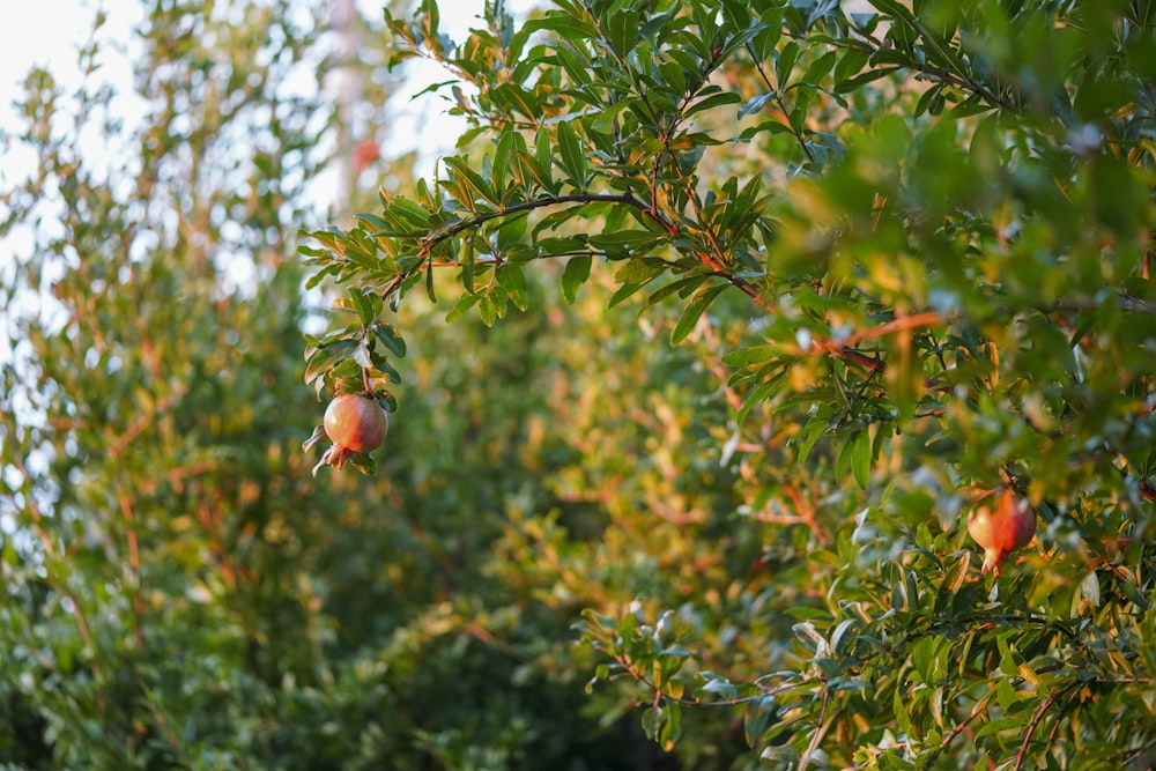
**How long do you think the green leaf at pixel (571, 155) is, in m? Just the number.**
0.08

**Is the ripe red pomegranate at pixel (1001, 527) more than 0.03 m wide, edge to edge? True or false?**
True

